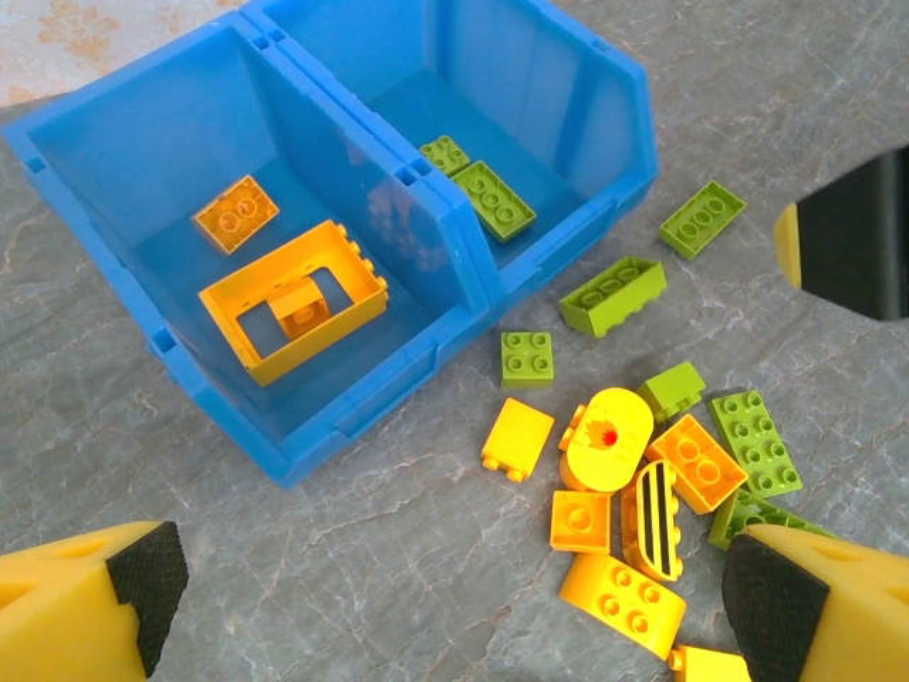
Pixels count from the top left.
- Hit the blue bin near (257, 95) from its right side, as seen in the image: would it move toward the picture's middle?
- no
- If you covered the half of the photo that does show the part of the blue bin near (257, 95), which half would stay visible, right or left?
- right
